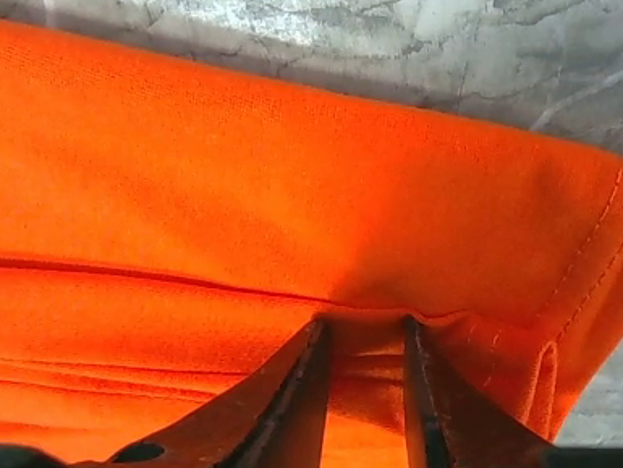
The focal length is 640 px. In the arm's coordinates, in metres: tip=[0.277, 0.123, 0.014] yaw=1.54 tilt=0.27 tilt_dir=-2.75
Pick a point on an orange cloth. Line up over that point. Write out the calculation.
Orange cloth: at (99, 227)
Spot straight below the gripper: (364, 336)
Offset right in the picture ≈ -0.058 m
Offset up in the picture ≈ 0.027 m
Picture right, in the arm's axes = (cos(yaw), sin(yaw)) = (cos(1.54), sin(1.54)) = (0.031, 1.000)
Picture up, in the arm's axes = (-sin(yaw), cos(yaw)) = (-1.000, 0.031)
Move = offset right × picture right + offset up × picture up = -0.058 × (0.031, 1.000) + 0.027 × (-1.000, 0.031) = (-0.029, -0.057) m
Target = tip + move = (0.277, 0.123) + (-0.029, -0.057) = (0.248, 0.066) m
Length of the move = √((-0.029)² + (-0.057)²) = 0.064 m
Lined up to begin with (within 0.02 m)? 0.064 ≥ 0.02, so no
